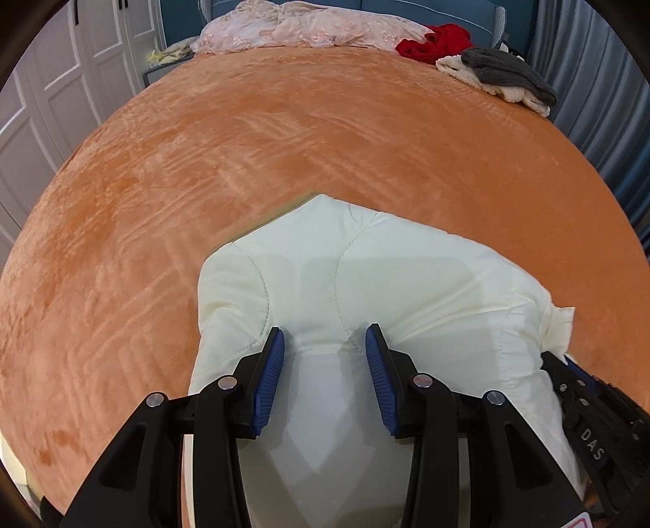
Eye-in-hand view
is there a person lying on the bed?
no, nobody's there
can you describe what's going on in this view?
a black gripper with blue-padded fingers is over a white padded item on a bed with a plush orange cover. at the far end of the bed there's a pale pink patterned fabric, a red cloth and a couple of folded cloths in front of a blue headboard. white paneled doors are on the left and a blue-grey curtain hangs on the right.
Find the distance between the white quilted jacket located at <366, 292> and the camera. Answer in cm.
12 centimeters
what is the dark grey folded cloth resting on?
a cream fluffy cloth
